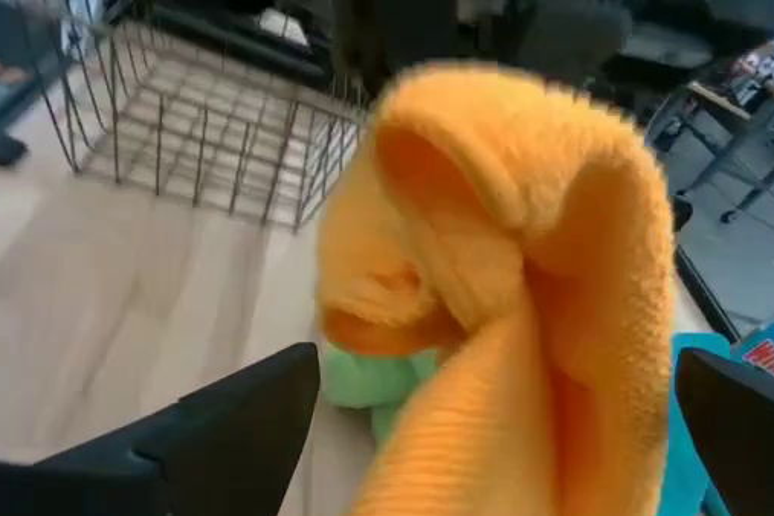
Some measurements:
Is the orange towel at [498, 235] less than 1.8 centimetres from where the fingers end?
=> no
